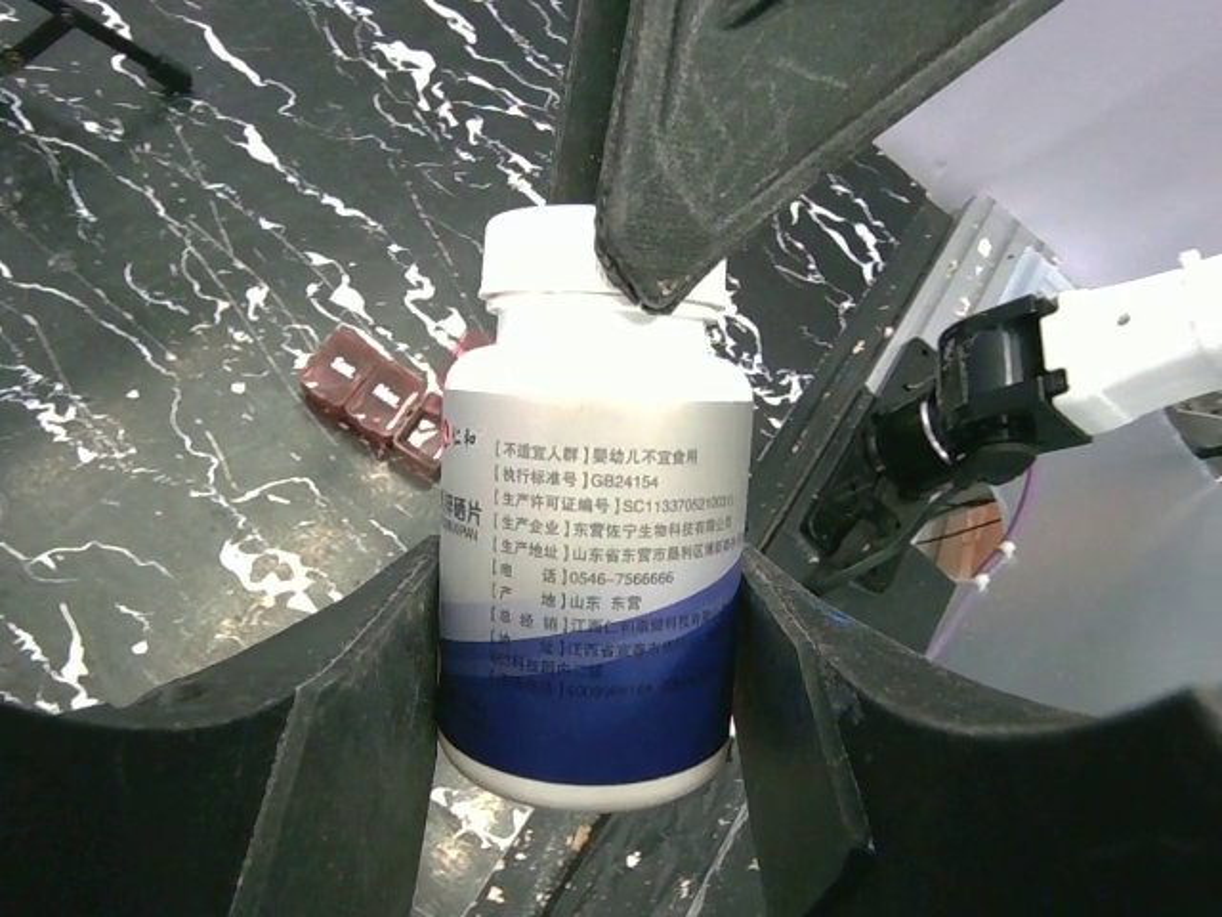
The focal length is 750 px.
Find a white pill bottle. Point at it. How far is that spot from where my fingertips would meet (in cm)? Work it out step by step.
Where the fingertips would meet: pixel (587, 556), depth ≈ 14.9 cm
White pill bottle: pixel (596, 430), depth ≈ 9.8 cm
Forward = object depth − fingertip depth = 9.8 − 14.9 = -5.1 cm
Right of the fingertips ≈ 0.2 cm
Down from the fingertips ≈ -2.3 cm
Distance = √(forward² + right² + down²) = √((-5.1)² + 0.2² + (-2.3)²) = 5.6 cm
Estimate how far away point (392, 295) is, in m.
0.440
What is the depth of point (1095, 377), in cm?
36.7
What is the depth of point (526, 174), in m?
0.500
